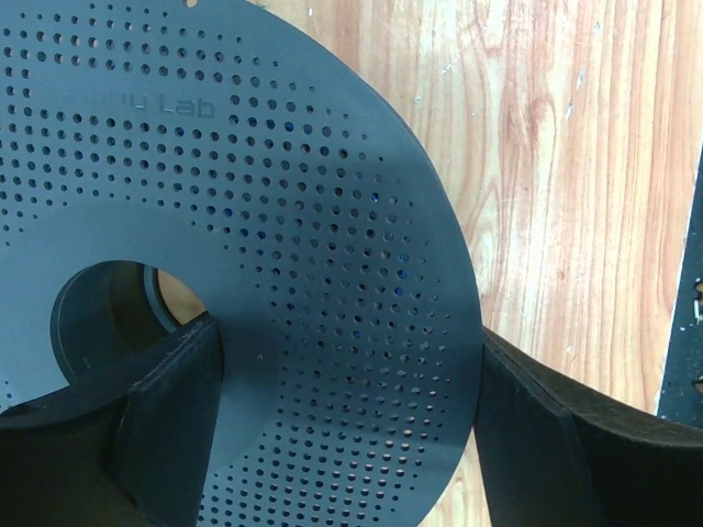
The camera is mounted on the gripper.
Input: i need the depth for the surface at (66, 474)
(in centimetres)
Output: ~6.2 cm
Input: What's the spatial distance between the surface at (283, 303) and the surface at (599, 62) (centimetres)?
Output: ~13.6 cm
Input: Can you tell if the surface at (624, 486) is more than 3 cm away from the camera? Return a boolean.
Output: true
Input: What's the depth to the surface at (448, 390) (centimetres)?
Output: ~12.7 cm
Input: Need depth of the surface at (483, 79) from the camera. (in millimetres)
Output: ~169 mm
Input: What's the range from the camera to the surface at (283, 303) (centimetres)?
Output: ~12.7 cm
